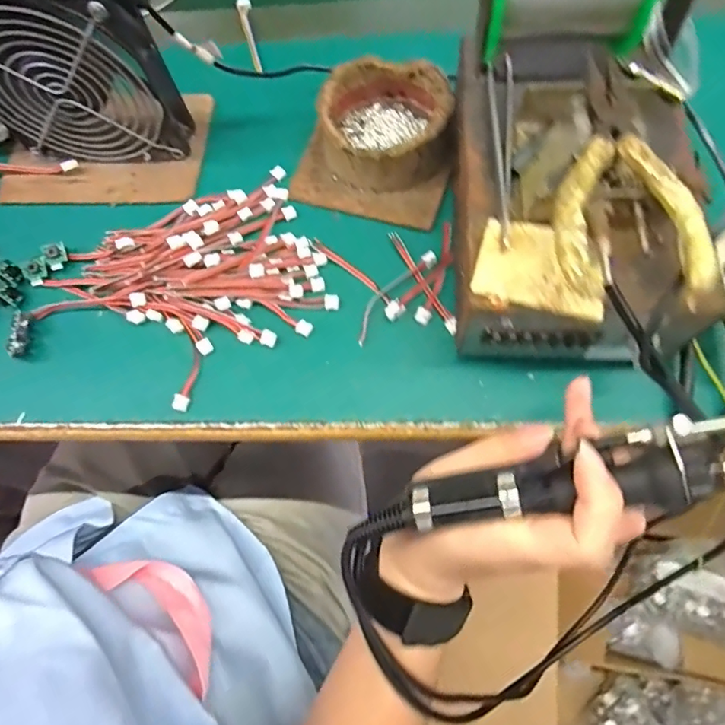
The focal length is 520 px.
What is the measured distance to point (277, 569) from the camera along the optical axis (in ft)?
1.414

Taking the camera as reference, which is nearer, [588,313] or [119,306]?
[588,313]

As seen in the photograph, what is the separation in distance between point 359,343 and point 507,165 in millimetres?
125

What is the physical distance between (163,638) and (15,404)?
6.87 inches

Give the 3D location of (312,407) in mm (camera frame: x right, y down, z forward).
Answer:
(-30, 24, 299)

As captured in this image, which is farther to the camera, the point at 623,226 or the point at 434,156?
the point at 434,156

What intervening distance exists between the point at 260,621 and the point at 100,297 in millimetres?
260

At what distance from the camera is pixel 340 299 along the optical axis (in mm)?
313

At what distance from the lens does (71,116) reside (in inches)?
12.54

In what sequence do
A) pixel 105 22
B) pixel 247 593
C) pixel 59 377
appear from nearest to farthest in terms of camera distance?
pixel 105 22
pixel 59 377
pixel 247 593

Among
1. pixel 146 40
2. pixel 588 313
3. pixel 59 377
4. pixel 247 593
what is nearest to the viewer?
pixel 588 313

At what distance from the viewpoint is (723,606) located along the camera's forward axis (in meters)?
0.773

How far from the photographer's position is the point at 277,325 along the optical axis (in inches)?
12.18

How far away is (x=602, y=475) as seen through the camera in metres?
0.202

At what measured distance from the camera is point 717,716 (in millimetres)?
774

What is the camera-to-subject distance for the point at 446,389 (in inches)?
11.58

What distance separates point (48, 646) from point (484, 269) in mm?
277

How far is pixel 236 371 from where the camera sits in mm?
306

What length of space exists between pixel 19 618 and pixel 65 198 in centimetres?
26.3

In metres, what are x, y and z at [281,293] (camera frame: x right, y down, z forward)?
(-0.050, -0.043, 0.310)

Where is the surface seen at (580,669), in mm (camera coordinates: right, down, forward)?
(312, 438, 777)

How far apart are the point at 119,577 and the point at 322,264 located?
247 mm

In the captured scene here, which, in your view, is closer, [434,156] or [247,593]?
[434,156]
